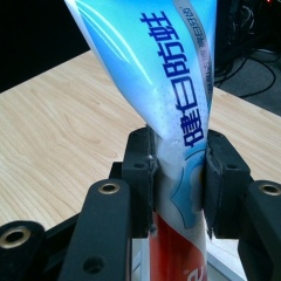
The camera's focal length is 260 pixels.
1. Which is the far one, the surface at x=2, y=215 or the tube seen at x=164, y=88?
the surface at x=2, y=215
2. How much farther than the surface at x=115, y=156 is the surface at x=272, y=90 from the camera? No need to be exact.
1067 mm
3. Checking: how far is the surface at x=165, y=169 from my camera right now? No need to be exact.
85 mm
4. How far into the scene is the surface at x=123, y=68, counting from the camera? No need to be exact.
79 mm
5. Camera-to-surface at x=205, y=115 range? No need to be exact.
85 mm
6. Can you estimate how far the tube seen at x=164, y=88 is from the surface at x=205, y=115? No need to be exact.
18 mm
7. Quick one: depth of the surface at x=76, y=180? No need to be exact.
352 mm
